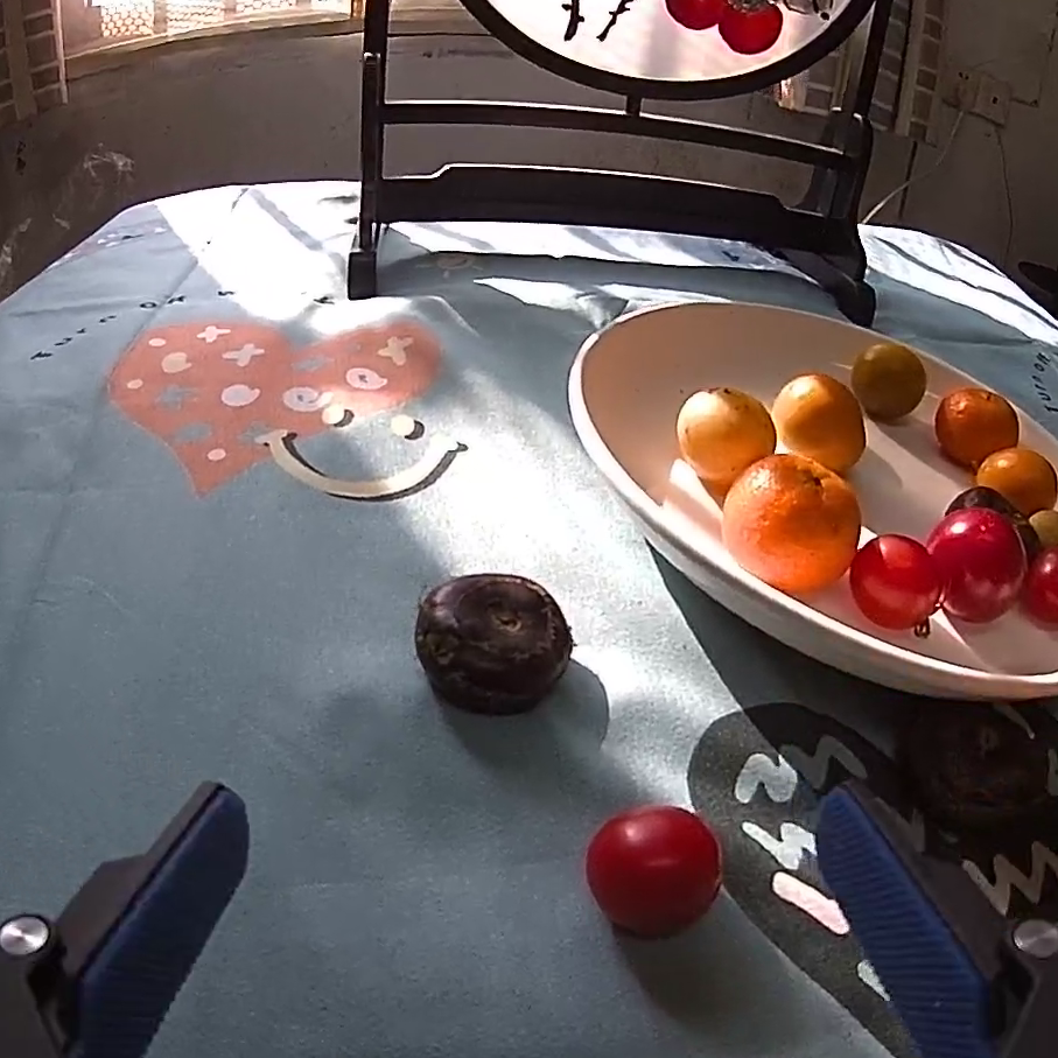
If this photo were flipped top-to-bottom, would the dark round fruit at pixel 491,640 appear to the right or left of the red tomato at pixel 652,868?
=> Left.
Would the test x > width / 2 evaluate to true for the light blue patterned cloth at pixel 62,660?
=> No.
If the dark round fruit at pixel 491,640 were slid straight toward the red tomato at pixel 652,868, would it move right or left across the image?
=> Right.
